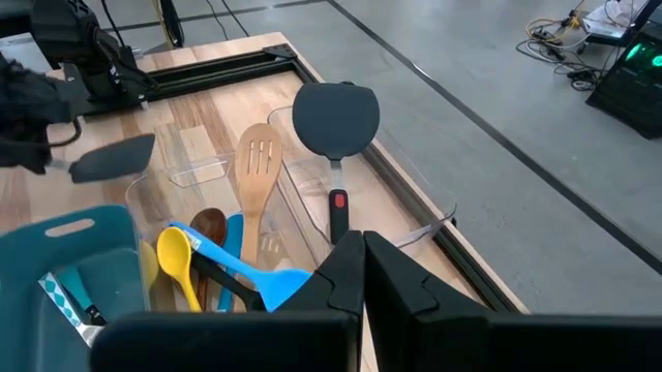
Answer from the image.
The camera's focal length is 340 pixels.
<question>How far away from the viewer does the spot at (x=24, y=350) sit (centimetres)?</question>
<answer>34.0</answer>
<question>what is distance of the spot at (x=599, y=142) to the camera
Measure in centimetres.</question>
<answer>205.5</answer>
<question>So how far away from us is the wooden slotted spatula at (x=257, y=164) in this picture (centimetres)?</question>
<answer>40.5</answer>
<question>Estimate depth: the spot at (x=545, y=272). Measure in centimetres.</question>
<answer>142.2</answer>
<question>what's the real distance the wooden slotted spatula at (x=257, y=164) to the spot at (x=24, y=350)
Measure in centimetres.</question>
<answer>30.3</answer>
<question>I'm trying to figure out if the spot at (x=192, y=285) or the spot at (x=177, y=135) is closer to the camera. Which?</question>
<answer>spot at (x=192, y=285)</answer>
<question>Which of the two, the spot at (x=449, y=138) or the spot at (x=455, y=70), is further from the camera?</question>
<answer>spot at (x=455, y=70)</answer>
